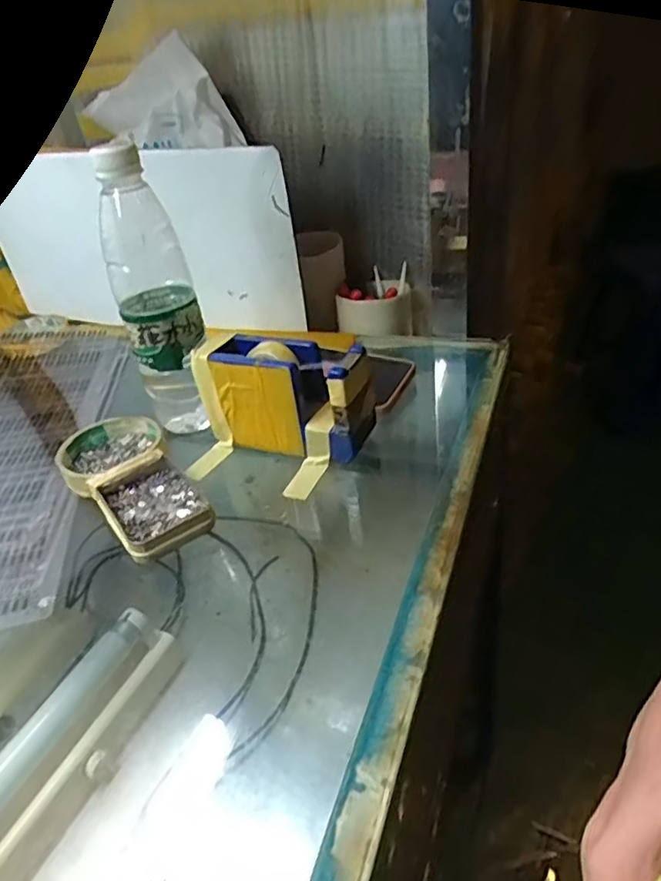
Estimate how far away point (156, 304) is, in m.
0.44
